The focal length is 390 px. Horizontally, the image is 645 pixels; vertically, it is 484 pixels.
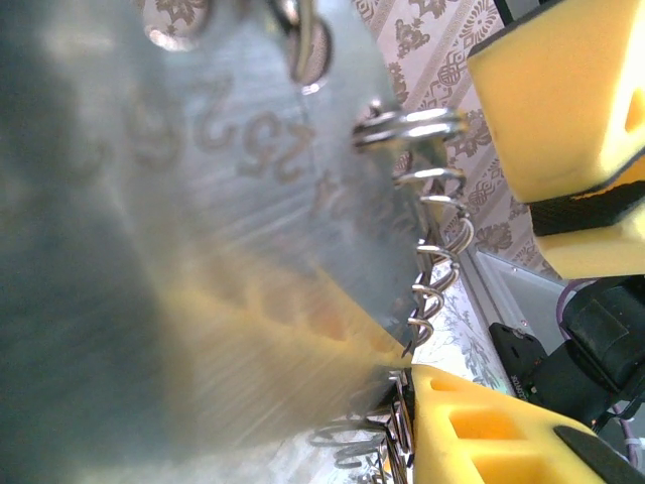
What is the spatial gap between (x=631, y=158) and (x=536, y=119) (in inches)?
0.63

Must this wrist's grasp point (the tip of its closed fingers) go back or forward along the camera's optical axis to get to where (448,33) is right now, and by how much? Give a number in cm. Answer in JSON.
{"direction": "forward", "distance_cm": 39.8}

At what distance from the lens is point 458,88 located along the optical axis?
52.1 cm

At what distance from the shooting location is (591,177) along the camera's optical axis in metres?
0.06

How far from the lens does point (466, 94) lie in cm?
52.5

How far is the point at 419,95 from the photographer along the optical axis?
529 mm

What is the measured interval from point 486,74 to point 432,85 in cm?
49.0

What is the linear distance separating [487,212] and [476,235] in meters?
0.04

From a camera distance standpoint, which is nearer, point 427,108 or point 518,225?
point 427,108

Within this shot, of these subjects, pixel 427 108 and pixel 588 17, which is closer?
pixel 588 17

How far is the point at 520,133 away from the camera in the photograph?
0.228ft

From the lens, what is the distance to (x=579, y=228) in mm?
68

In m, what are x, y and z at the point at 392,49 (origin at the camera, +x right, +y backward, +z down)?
(0.086, -0.502, -0.248)

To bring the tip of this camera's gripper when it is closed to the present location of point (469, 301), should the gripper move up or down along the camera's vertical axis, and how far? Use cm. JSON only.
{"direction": "down", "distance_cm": 4.1}

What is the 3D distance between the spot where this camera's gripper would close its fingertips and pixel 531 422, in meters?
0.04

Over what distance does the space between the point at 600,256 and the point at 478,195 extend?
57.8cm

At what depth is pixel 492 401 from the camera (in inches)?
2.82

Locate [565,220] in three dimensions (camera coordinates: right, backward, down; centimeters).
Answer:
(4.4, -7.2, -0.4)

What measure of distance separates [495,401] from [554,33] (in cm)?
6.7

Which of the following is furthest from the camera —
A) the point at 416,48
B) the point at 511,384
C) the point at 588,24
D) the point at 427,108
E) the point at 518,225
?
the point at 518,225

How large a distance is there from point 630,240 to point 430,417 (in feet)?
0.15

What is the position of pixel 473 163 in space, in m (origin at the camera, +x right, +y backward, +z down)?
(0.218, -0.579, -0.116)

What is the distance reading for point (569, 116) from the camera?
0.209ft

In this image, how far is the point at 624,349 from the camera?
1.028 ft

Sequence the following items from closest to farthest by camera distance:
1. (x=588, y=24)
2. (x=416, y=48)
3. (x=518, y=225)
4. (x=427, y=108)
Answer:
1. (x=588, y=24)
2. (x=416, y=48)
3. (x=427, y=108)
4. (x=518, y=225)

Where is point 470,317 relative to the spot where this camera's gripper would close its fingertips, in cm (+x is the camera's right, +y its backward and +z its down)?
(17.1, -37.6, 5.5)

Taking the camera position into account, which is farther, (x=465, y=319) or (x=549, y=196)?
(x=465, y=319)
